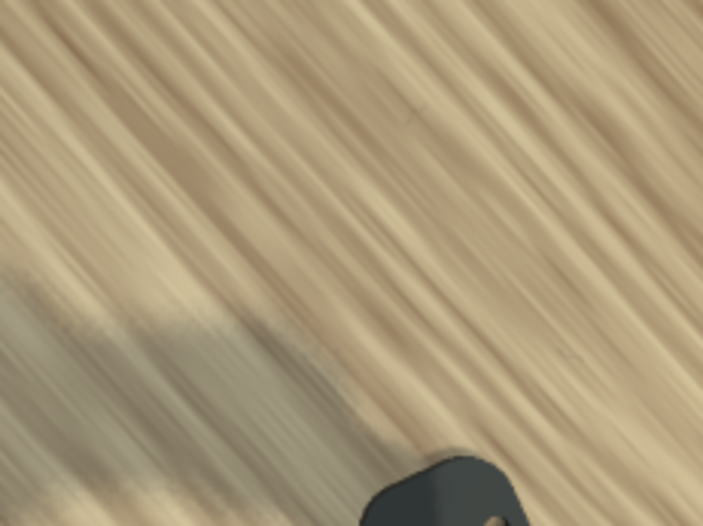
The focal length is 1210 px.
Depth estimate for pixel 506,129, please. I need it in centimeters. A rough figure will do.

about 19 cm

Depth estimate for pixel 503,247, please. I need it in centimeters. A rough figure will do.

about 19 cm

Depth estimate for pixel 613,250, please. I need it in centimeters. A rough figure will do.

about 19 cm

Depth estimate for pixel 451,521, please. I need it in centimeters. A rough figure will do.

about 18 cm

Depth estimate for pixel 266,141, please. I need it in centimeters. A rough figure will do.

about 18 cm

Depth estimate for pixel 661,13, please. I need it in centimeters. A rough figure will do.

about 19 cm

